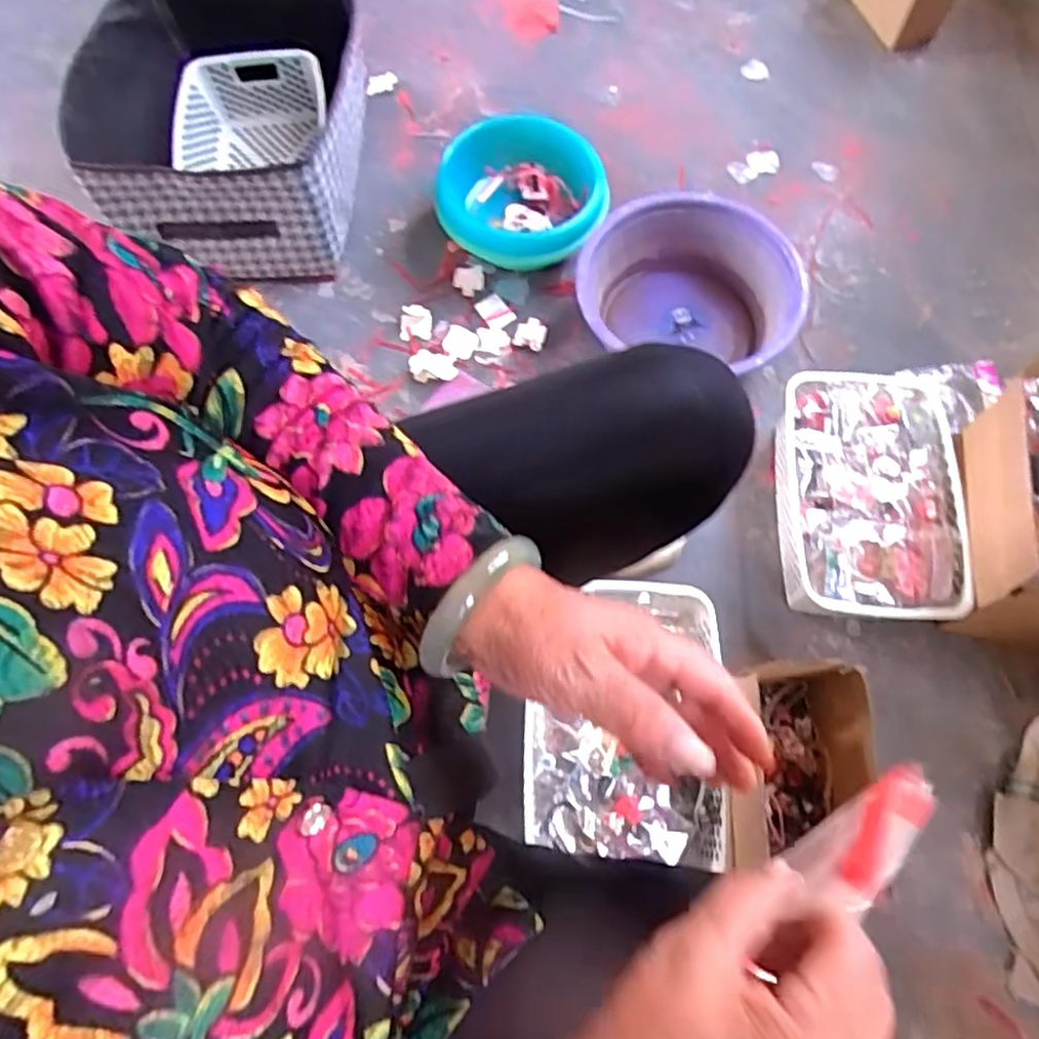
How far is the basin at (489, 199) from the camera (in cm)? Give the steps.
Edge pixels: (433, 192), (609, 192)
True span ≈ 25.2 cm
Span in pixels = 609 - 433 = 176 px
Focal length ≈ 690 px
Depth = focal length * true span / span in pixels = 690 * 25.2 / 176 = 98.8 cm
